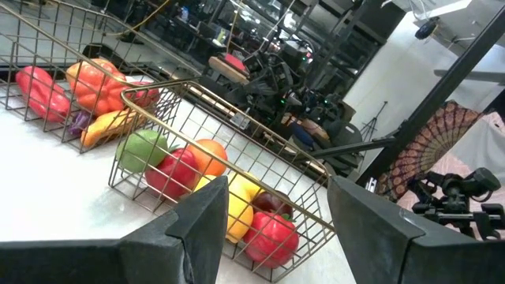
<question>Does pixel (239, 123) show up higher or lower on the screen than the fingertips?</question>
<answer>Pixel (239, 123) is higher in the 2D image.</answer>
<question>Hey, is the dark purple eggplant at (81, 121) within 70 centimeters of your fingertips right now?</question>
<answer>yep</answer>
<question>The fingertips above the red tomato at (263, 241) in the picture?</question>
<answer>Yep.</answer>
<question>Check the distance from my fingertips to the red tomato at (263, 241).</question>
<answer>21.6 centimeters from the fingertips.</answer>
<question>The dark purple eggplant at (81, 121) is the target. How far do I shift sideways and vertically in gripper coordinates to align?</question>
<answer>Move 24.5 centimeters left and 3.1 centimeters down.</answer>
